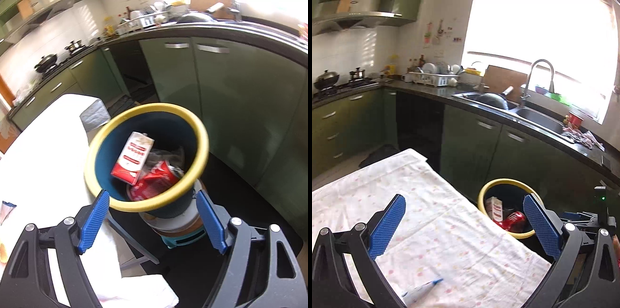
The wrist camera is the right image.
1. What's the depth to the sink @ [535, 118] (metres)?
About 0.968m from the camera.
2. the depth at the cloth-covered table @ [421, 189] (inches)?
The depth is 14.2in.
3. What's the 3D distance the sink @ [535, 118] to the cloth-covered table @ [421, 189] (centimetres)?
It comes to 94.0cm.
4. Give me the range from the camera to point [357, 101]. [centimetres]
Close to 106.2cm.
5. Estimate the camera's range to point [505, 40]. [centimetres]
Approximately 101.5cm.
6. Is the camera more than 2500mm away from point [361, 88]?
No
